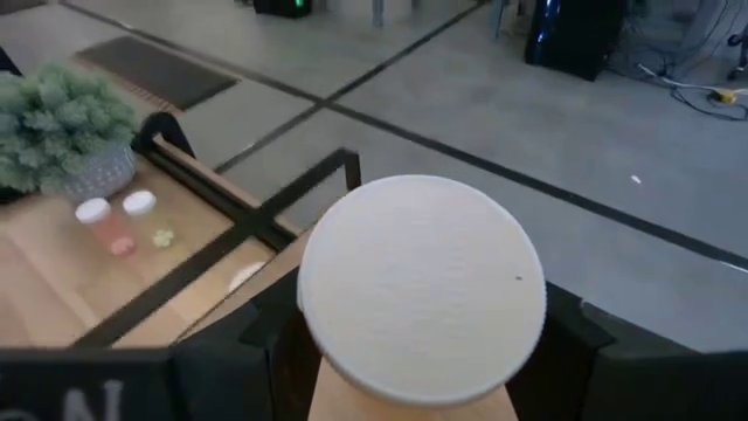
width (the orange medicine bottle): 5 cm.
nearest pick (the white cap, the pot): The white cap.
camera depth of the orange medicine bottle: 7 cm.
